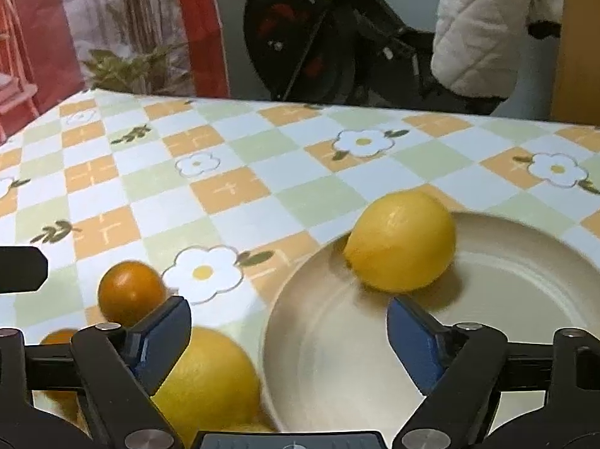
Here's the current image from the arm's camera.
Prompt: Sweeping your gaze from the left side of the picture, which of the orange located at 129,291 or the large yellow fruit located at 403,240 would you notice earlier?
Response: the orange

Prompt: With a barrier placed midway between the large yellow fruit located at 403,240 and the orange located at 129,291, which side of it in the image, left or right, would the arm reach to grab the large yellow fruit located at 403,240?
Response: right

